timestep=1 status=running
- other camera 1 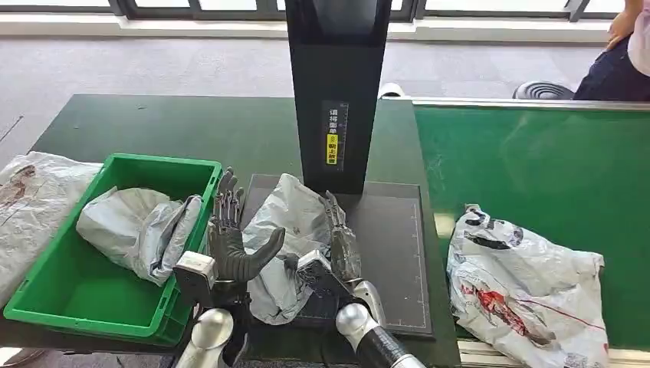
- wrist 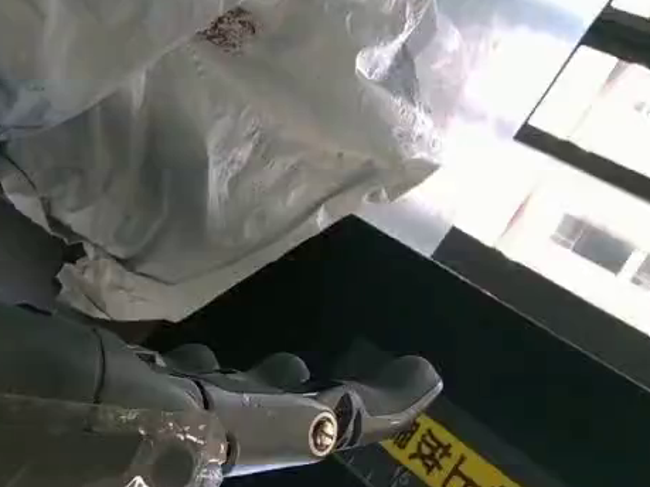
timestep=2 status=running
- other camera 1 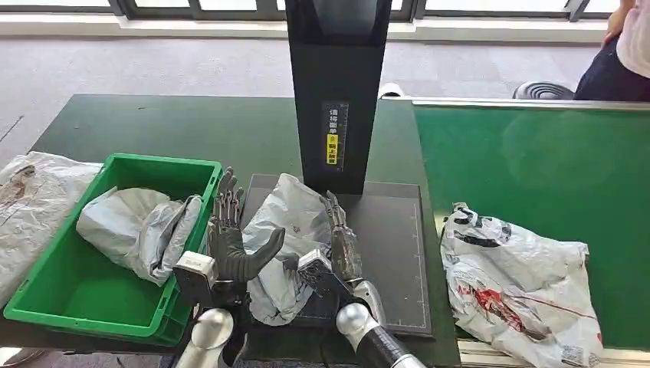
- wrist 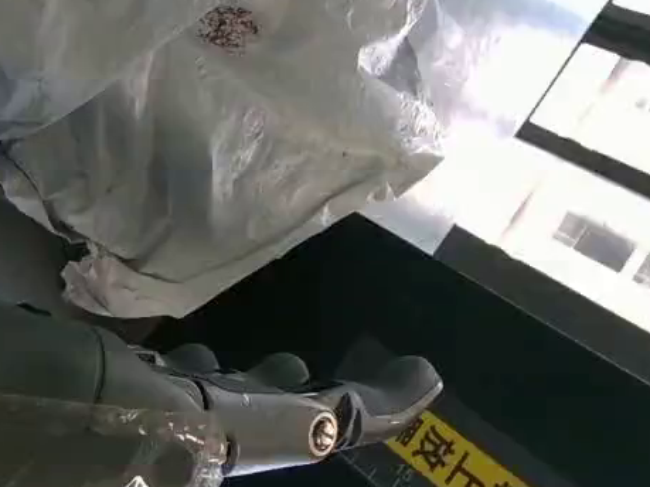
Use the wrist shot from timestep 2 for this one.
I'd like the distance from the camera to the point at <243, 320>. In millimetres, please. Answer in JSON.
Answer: {"answer_mm": 258}
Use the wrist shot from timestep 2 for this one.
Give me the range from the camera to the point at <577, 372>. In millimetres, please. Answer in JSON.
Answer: {"answer_mm": 217}
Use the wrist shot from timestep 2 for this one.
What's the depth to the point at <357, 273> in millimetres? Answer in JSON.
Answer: {"answer_mm": 253}
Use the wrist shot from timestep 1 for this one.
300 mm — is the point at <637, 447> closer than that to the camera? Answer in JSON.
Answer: {"answer": true}
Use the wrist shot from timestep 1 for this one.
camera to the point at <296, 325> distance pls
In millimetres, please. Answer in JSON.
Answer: {"answer_mm": 251}
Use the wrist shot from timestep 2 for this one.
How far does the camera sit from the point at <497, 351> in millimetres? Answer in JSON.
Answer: {"answer_mm": 227}
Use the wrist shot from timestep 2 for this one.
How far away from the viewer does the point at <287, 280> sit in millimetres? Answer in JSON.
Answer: {"answer_mm": 261}
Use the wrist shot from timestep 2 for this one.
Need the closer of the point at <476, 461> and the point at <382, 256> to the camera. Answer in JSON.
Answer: {"answer": "point at <476, 461>"}
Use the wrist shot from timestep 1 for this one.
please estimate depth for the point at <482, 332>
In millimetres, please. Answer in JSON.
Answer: {"answer_mm": 232}
